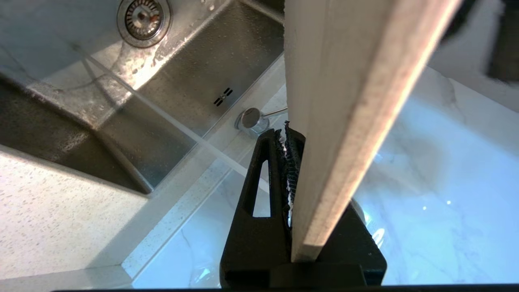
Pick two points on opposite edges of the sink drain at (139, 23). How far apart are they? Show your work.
Actual size ≈ 10.4 cm
Opposite edges: (117, 23), (169, 23)
Size in pixels = 169 − 117 = 52 px
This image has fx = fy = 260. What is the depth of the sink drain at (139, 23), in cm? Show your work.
Distance = focal length × actual size ÷ size in pixels = 260 × 10.4 ÷ 52 = 52.0 cm
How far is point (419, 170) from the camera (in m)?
0.576
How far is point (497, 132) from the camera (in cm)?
59.1
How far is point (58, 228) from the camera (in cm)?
34.9
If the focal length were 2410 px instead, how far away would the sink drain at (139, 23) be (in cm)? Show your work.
Distance = focal length × actual size ÷ size in pixels = 2410 × 10.4 ÷ 52 = 482.0 cm
